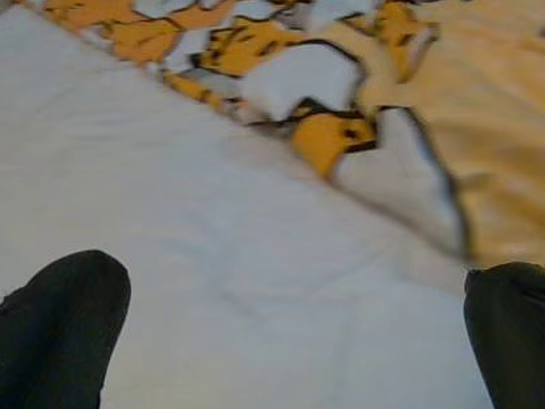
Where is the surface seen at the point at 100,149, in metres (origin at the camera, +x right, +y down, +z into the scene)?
(-0.174, -0.055, 0.548)

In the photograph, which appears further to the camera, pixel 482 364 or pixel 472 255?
pixel 472 255

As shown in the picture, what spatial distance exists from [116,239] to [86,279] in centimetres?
35.9

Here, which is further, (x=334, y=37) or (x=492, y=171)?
(x=334, y=37)

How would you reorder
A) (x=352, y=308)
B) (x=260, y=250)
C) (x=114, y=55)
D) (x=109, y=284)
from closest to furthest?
1. (x=109, y=284)
2. (x=352, y=308)
3. (x=260, y=250)
4. (x=114, y=55)

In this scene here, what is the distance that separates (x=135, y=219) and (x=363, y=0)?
324 millimetres

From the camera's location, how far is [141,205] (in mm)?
456

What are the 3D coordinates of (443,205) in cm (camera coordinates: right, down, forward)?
(10.4, 0.1, 33.7)

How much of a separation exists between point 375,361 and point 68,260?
0.240 meters

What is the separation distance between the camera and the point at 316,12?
53.7cm

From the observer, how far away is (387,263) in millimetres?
344

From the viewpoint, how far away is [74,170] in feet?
1.740

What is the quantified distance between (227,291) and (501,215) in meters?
0.176

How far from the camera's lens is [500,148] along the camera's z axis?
0.335 meters

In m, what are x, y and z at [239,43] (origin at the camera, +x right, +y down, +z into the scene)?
(-0.037, -0.175, 0.608)

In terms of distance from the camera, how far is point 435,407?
281mm

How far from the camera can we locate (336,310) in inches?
12.83

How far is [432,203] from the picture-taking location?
342 mm

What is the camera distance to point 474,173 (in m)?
0.336

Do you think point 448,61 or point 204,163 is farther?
point 204,163

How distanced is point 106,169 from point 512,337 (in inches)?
18.75

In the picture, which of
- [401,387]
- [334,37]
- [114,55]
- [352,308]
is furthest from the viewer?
[114,55]

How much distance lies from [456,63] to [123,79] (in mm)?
398
